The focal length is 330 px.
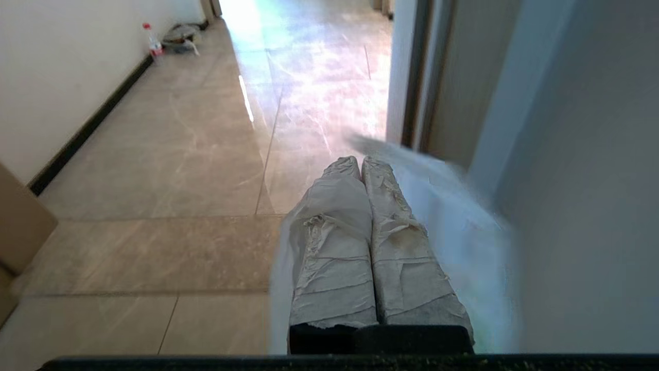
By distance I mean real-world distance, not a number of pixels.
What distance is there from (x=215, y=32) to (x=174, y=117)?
988 mm

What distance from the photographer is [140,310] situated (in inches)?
31.99

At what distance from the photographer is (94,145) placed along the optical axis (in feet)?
4.33

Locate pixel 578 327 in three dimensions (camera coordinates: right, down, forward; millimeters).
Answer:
(296, 167, 392)

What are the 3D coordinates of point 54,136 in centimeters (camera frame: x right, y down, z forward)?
(-100.3, -18.1, 120.7)

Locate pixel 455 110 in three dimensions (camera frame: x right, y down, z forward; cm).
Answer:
(17.4, -10.6, 46.2)

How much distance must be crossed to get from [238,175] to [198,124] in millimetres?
400

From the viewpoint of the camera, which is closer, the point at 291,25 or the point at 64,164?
the point at 64,164

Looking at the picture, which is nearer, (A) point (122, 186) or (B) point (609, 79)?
(B) point (609, 79)

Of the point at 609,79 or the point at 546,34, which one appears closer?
the point at 609,79

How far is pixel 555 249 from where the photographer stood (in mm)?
430

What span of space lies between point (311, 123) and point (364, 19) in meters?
1.21

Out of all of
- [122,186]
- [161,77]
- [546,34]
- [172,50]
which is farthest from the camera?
[172,50]

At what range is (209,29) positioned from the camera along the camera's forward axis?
2.17 m

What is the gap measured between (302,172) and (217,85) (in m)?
0.80

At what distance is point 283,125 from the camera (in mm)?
1348

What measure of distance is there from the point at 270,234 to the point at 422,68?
65.2 centimetres

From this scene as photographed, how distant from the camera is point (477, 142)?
0.50m

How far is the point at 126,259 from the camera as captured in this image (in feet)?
3.02

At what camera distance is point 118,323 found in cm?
79.1

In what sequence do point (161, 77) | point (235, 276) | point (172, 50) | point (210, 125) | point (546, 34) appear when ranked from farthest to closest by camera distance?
point (172, 50)
point (161, 77)
point (210, 125)
point (235, 276)
point (546, 34)

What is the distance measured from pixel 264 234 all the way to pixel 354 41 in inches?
55.08

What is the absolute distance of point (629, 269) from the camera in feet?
1.05
